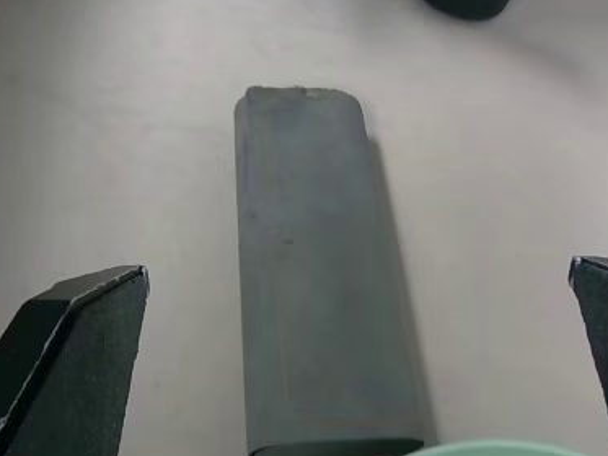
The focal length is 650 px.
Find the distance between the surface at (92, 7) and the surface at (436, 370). 8.7 inches
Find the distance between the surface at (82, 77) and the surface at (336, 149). 4.5 inches
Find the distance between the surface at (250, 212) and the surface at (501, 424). 4.5 inches
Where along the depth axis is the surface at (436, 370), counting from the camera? 8.9 inches
